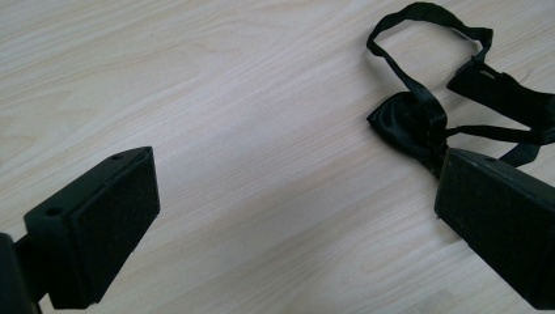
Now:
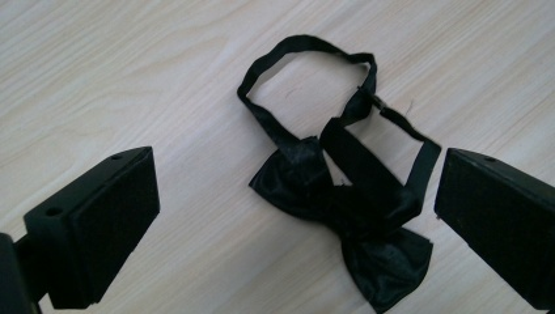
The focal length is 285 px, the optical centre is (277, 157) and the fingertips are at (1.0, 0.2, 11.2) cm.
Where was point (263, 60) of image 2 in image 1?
[393, 17]
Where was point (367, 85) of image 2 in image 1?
[481, 56]
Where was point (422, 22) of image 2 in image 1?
[530, 16]
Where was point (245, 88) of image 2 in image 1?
[373, 35]
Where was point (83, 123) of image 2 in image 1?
[212, 41]
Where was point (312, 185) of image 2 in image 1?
[435, 123]
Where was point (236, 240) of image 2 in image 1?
[344, 166]
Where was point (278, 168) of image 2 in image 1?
[395, 109]
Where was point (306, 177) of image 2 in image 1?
[432, 116]
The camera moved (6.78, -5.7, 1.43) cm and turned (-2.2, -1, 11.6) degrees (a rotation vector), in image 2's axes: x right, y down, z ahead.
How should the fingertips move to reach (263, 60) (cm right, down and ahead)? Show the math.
Same point in image 1: (393, 17)
Lens distortion: small
With the camera's turn undone = (393, 17) rotated by (2.2, 1, -11.6) degrees = (369, -20)
Disparity in x = 369 - 263 = 106 px
Pixels from centre = 369 - 277 = 92 px
Depth = (focal length * move right - pixels from centre * move ahead) / disparity = (285 * 6.78 - 92 * 1.43) / 106 = (1932.3 - 131.56) / 106 = 1800.74 / 106 = 17.0 cm
Right of the camera = (x - centre x) * depth / focal length = (263 - 277) * 17.0 / 285 = -0.8 cm
Down from the camera = (y - centre y) * depth / focal length = (60 - 157) * 17.0 / 285 = -5.8 cm
From the fingertips = (right, down, depth) - fingertips = (-0.8, -5.8, 17.0) - (1.0, 0.2, 11.2) = (-1.8, -6.0, 5.8) cm
Between the fingers? no
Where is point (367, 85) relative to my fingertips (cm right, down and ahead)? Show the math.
Same point in image 1: (481, 56)
Lens distortion: small
With the camera's turn undone = (481, 56) rotated by (2.2, 1, -11.6) degrees = (466, 1)
Disparity in x = 466 - 367 = 99 px
Pixels from centre = 466 - 277 = 189 px
Depth = (focal length * move right - pixels from centre * move ahead) / disparity = (285 * 6.78 - 189 * 1.43) / 99 = (1932.3 - 270.27) / 99 = 1662.03 / 99 = 16.8 cm
Right of the camera = (x - centre x) * depth / focal length = (367 - 277) * 16.8 / 285 = 5.3 cm
Down from the camera = (y - centre y) * depth / focal length = (85 - 157) * 16.8 / 285 = -4.2 cm
From the fingertips = (right, down, depth) - fingertips = (5.3, -4.2, 16.8) - (1.0, 0.2, 11.2) = (4.3, -4.4, 5.6) cm
Between the fingers? no
